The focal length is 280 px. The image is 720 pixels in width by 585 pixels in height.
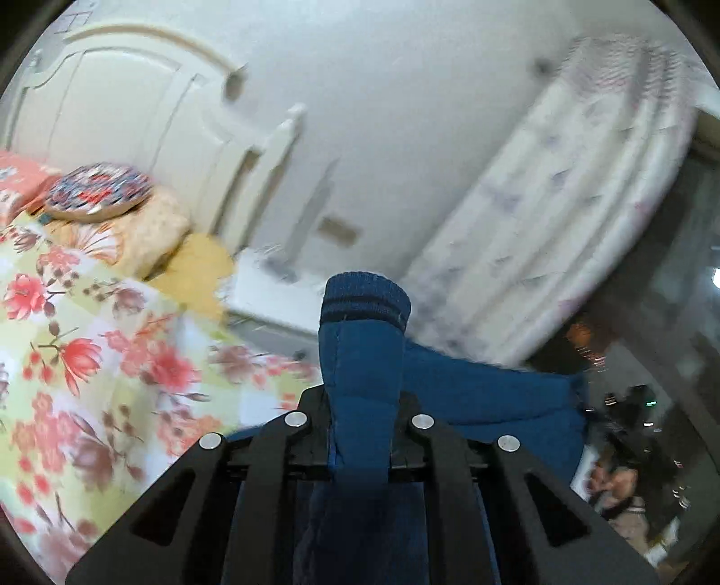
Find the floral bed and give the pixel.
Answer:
(90, 360)

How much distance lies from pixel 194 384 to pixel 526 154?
3.938 ft

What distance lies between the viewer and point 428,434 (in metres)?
0.07

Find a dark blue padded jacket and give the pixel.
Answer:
(491,396)

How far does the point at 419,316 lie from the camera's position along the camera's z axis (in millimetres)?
1029

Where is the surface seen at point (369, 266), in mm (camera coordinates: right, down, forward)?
(30, -136, 1253)

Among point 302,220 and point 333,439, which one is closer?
point 333,439

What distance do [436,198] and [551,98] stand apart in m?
0.74

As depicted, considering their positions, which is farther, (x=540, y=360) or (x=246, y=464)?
(x=540, y=360)

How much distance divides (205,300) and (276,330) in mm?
226

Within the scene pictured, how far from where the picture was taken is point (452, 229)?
0.96 m

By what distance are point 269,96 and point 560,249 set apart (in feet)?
3.40

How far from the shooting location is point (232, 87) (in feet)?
2.23

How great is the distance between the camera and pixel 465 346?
34.44 inches

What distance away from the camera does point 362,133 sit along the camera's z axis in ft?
3.01

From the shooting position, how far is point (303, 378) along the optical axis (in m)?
0.43

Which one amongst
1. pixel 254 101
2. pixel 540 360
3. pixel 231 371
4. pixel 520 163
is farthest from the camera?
pixel 540 360

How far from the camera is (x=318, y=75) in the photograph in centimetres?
74.5

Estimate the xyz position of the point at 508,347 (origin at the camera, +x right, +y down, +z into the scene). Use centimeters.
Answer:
(38.3, 13.3, 65.1)
